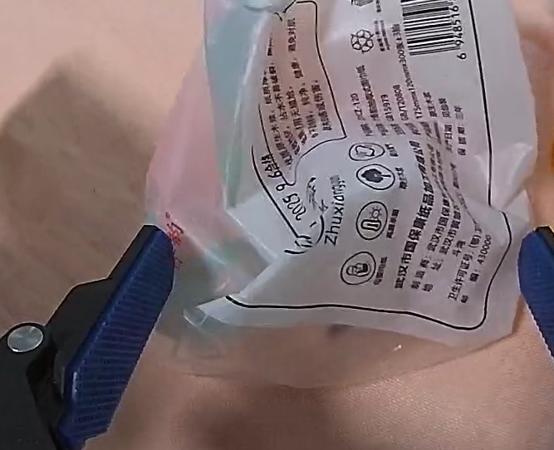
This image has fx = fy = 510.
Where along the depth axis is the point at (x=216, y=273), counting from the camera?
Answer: 11.7 cm
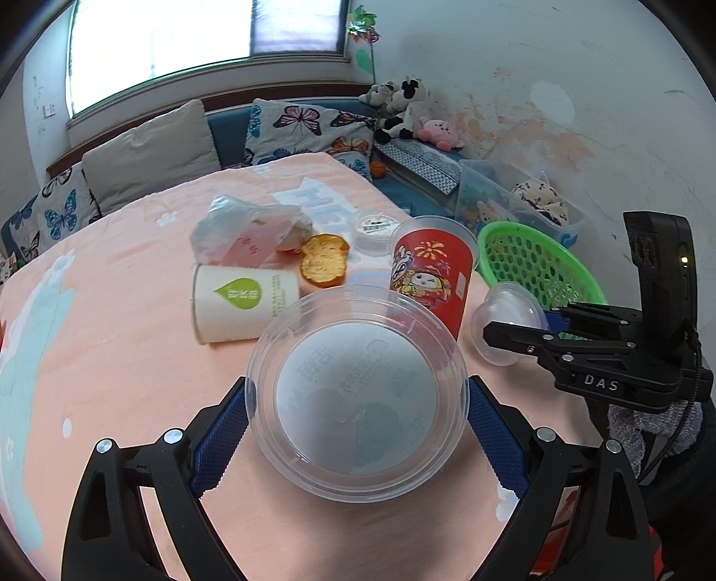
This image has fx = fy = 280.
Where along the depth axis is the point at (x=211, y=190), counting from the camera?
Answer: 41.5 cm
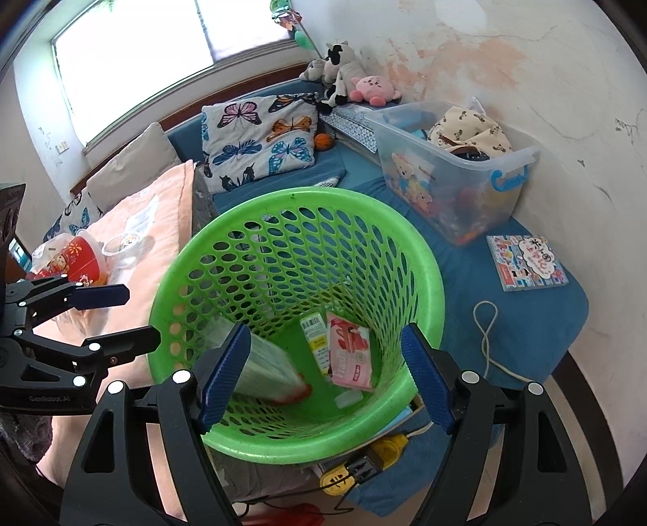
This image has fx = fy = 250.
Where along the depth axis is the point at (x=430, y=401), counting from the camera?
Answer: 7.6 cm
